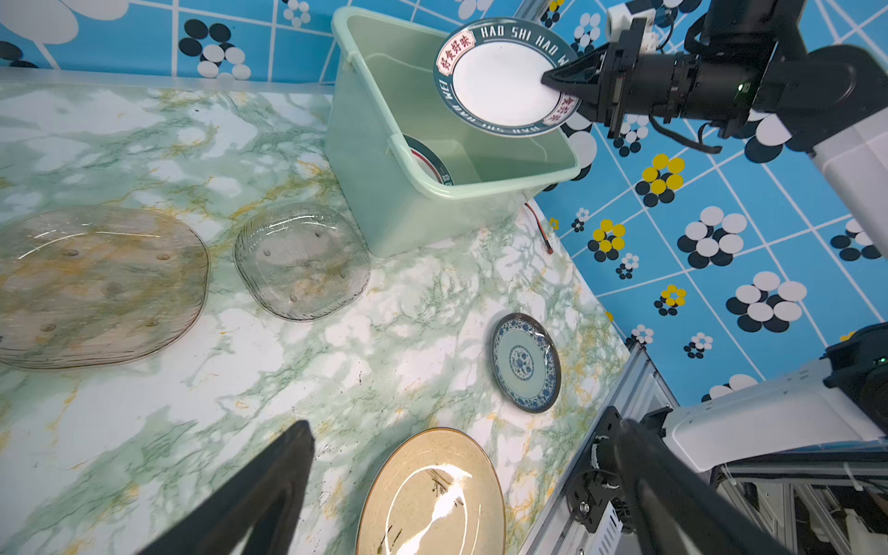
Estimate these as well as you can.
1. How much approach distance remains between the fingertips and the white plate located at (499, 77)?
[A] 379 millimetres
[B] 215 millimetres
A
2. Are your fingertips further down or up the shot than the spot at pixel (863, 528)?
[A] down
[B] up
B
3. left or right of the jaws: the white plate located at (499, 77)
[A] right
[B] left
A
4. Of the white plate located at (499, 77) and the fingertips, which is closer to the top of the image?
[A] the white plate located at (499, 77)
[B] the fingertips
A
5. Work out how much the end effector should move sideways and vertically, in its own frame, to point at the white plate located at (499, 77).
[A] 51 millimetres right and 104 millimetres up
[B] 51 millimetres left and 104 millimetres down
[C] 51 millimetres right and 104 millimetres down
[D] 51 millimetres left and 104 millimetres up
A
